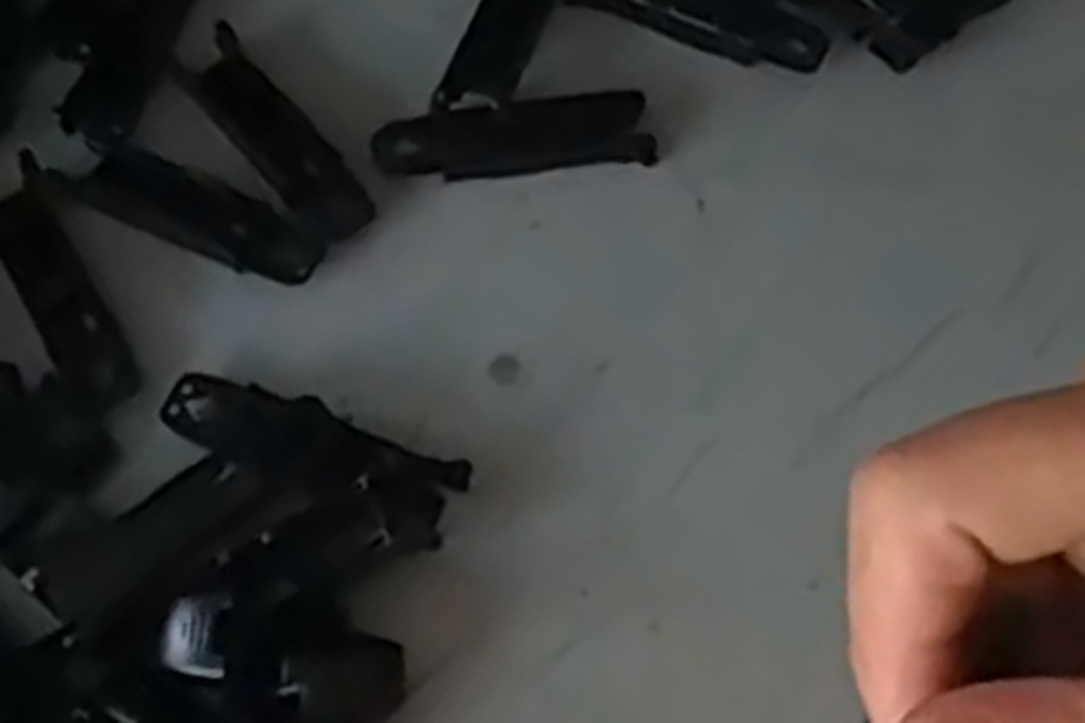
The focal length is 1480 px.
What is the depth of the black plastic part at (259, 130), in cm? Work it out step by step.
Opposite edges: (172, 54), (334, 242)
Physical size ≈ 5.8 cm
Size in pixels = √((334 − 172)² + (242 − 54)²) = 248 px
Depth = focal length × physical size / size in pixels = 1480 × 5.8 / 248 = 34.6 cm
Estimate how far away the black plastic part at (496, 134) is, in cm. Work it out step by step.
Opposite edges: (373, 161), (652, 135)
Physical size ≈ 6.5 cm
Size in pixels = √((652 − 373)² + (161 − 135)²) = 280 px
Depth = focal length × physical size / size in pixels = 1480 × 6.5 / 280 = 34.4 cm
